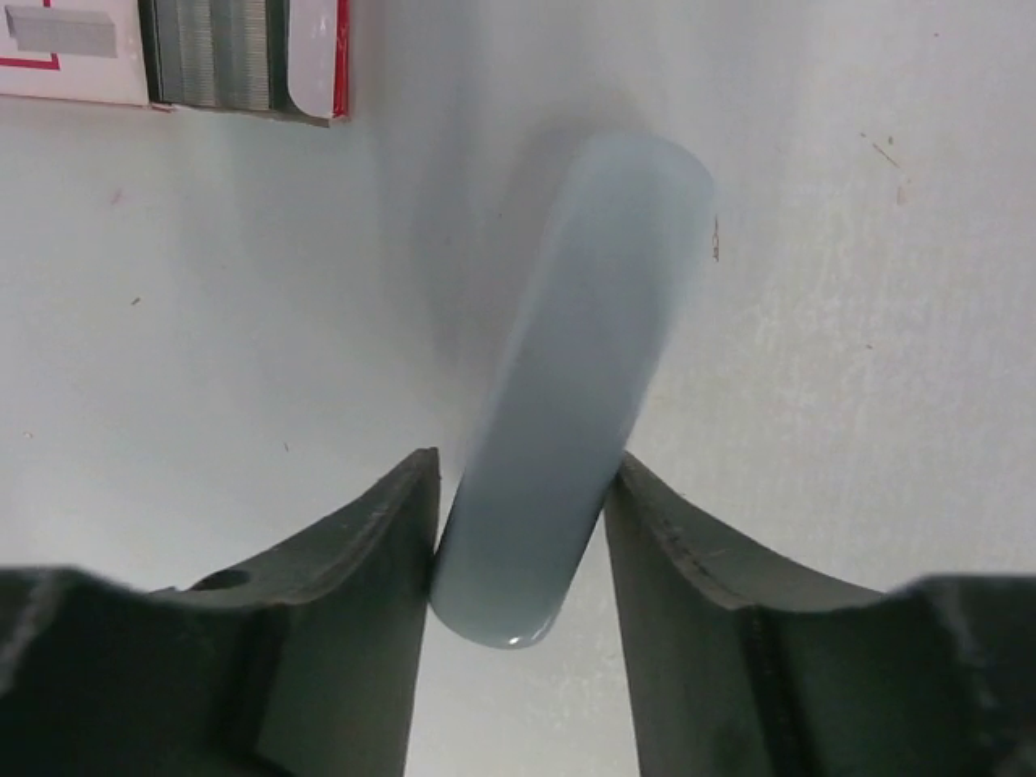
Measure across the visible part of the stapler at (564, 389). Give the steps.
Real size ≈ 2.9 cm
Edge pixels: (506, 367), (636, 416)
Size in pixels = sqrt((636 - 506)^2 + (416 - 367)^2) = 139 px
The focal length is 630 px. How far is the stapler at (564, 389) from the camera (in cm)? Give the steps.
Depth = focal length * real size / size in pixels = 630 * 2.9 / 139 = 13.1 cm
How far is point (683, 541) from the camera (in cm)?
8.9
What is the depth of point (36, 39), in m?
0.146
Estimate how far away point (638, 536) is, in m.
0.105
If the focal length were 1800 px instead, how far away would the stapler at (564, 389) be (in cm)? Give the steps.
Depth = focal length * real size / size in pixels = 1800 * 2.9 / 139 = 37.6 cm
